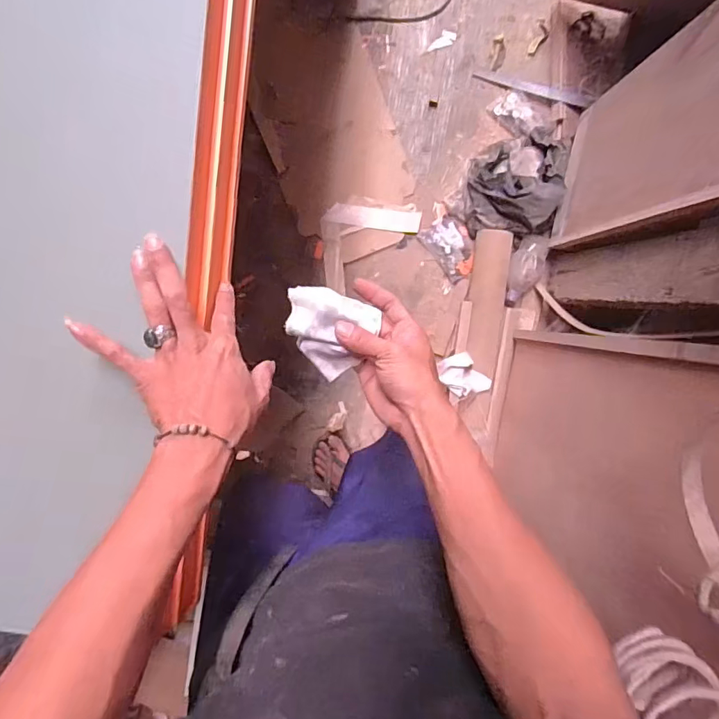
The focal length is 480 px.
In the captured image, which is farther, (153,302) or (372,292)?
(372,292)

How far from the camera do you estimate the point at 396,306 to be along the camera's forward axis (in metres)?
0.50

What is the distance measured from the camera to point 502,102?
1245 mm

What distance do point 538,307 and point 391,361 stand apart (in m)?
0.95

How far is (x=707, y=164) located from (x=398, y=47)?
852mm

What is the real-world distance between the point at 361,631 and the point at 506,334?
98.7 cm

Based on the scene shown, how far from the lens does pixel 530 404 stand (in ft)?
3.60

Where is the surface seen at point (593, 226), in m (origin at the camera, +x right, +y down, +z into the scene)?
(0.492, -0.280, 1.014)

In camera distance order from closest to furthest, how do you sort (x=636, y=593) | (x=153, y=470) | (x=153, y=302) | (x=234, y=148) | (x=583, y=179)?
(x=153, y=470)
(x=153, y=302)
(x=234, y=148)
(x=636, y=593)
(x=583, y=179)

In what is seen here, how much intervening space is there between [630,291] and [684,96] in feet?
1.04

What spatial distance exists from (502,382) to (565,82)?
2.529ft

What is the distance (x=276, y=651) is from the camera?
388 mm

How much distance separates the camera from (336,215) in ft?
4.25

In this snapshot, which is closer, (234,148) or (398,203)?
(234,148)

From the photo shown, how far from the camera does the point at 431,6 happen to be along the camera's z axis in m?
1.23

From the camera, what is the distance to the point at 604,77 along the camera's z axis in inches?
47.78

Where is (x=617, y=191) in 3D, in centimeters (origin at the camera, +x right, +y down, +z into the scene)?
(50.3, -32.8, 93.9)

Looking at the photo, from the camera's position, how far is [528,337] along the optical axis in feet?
3.98

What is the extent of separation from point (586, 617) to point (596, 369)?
25.32 inches

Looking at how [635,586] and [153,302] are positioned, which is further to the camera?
[635,586]

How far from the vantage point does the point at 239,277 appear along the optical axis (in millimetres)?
1273

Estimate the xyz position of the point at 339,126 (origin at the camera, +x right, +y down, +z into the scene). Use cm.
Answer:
(-5.4, -61.6, 127.4)

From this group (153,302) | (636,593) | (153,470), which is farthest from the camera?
(636,593)
